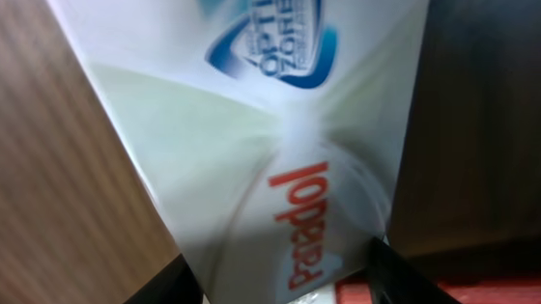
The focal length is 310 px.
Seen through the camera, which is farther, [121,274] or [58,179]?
[121,274]

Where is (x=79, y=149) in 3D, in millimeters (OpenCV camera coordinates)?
(-54, -1, 90)

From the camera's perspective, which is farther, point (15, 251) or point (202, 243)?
point (15, 251)

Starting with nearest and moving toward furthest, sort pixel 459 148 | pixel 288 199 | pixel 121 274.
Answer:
1. pixel 288 199
2. pixel 459 148
3. pixel 121 274

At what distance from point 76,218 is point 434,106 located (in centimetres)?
11.7

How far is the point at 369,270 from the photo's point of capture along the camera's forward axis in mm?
92

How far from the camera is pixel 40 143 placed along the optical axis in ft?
0.292

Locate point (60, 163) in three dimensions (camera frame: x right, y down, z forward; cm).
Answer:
(-6.1, 0.3, 9.3)

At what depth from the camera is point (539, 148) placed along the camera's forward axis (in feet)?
0.313

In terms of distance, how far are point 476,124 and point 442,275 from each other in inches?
2.65

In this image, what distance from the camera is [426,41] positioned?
0.076m

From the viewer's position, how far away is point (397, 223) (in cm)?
11.2

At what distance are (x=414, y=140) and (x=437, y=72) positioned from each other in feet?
0.068

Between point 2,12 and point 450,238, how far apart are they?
0.495ft

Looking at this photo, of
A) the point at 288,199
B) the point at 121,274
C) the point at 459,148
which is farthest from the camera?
the point at 121,274

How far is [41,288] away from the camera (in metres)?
0.124

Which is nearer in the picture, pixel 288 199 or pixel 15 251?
pixel 288 199

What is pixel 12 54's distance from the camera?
7.6 cm

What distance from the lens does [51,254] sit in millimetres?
114

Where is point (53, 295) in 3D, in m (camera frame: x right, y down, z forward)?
(-0.087, 0.058, 0.128)

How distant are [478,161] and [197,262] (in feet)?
0.296

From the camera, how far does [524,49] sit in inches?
3.08

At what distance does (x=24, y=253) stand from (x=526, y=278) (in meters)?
0.181
